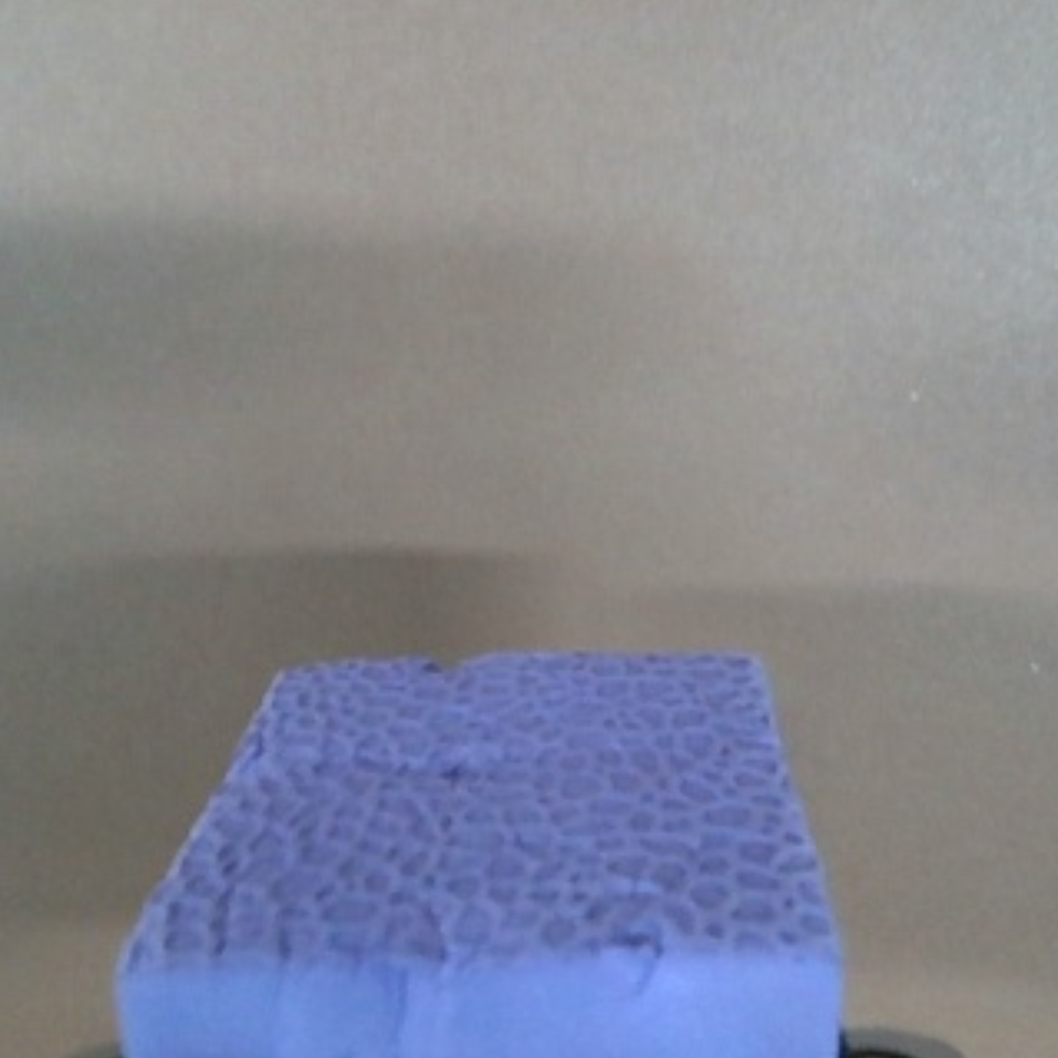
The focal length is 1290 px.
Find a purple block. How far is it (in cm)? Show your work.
Position in the image: (512, 880)
Opposite edges: (153, 897), (823, 889)
Size in pixels = √((823 - 153)² + (897 - 889)²) = 670 px
Actual size ≈ 5.7 cm
Distance from the camera = focal length · actual size / size in pixels = 1290 · 5.7 / 670 = 11.0 cm
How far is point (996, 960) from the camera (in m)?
0.243
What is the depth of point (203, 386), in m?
0.221
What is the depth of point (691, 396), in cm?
22.2
